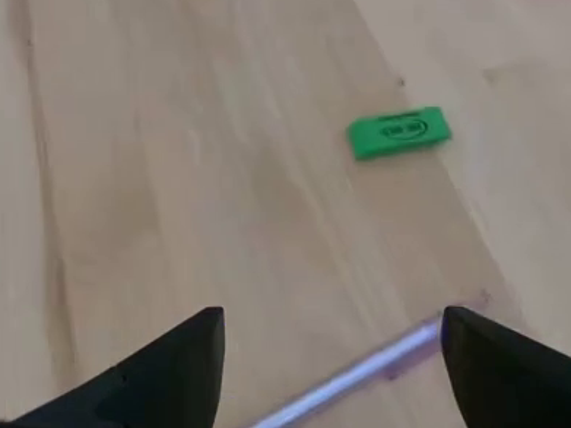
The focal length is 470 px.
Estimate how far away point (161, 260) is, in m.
0.213
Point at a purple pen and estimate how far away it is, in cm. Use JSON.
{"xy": [329, 395], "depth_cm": 18.5}
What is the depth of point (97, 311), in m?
0.203
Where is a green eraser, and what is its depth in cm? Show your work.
Position in the image: (400, 130)
Opposite edges: (350, 142), (445, 121)
Size in pixels = √((445 - 350)² + (142 - 121)²) = 97 px
True size ≈ 5.0 cm
Distance = focal length · true size / size in pixels = 470 · 5.0 / 97 = 24.2 cm
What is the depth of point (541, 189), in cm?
22.8
